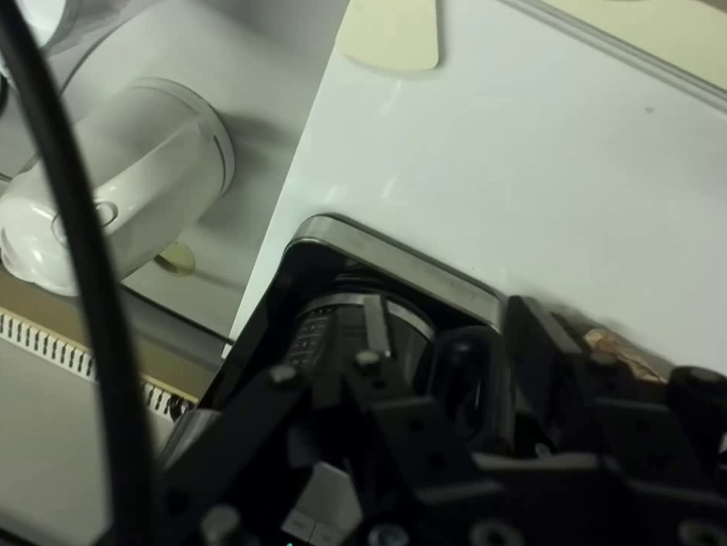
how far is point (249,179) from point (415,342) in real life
0.361 m
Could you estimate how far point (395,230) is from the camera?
0.444 m
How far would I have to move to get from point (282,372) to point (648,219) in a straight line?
0.330 m
